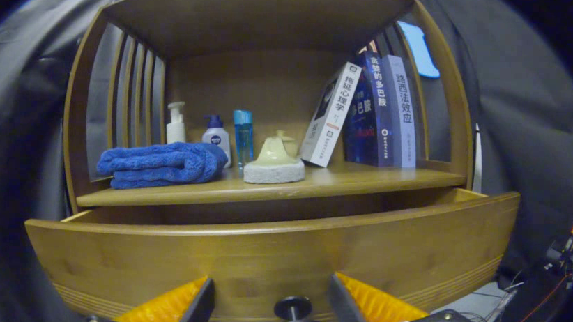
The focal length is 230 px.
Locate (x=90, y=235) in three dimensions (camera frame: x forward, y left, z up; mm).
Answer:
(117, 149, -58)

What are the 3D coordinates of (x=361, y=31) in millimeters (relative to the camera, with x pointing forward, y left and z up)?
(451, -185, 370)

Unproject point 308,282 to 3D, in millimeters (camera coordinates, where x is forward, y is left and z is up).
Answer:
(131, -16, -91)

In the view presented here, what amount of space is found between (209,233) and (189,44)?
549mm

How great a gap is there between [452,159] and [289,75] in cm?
44.8

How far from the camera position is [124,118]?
32.5cm

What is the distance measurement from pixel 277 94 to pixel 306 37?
193 mm

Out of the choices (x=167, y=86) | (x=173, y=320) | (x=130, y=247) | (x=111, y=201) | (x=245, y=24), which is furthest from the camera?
(x=167, y=86)

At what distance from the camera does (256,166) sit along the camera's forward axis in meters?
0.25

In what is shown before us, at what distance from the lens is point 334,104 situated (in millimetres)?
410

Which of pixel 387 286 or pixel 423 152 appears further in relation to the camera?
pixel 423 152

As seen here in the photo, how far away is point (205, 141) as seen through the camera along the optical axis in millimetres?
473

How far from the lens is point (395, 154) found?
391mm

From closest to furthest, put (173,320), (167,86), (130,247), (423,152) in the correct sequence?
1. (173,320)
2. (130,247)
3. (423,152)
4. (167,86)

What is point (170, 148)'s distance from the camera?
268mm

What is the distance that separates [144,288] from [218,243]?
7.9 centimetres

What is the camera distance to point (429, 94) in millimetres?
698

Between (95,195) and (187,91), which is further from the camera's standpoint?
(187,91)

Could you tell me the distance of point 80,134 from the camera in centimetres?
20.9

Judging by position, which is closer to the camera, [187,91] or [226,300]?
[226,300]

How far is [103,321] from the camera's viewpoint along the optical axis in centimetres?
4.8

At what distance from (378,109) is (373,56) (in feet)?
0.44

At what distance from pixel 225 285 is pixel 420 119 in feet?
1.34
